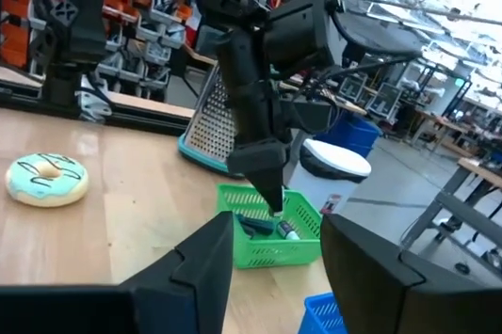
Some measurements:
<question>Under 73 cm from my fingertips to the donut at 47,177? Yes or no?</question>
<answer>yes</answer>
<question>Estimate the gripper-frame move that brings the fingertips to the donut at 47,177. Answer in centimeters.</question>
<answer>left 23.4, then down 7.0, then forward 21.8</answer>
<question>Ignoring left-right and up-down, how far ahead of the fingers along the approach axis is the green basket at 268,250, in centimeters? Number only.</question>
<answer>21.0</answer>
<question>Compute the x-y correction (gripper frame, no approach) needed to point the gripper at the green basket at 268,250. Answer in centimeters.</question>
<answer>right 1.6, then down 16.1</answer>
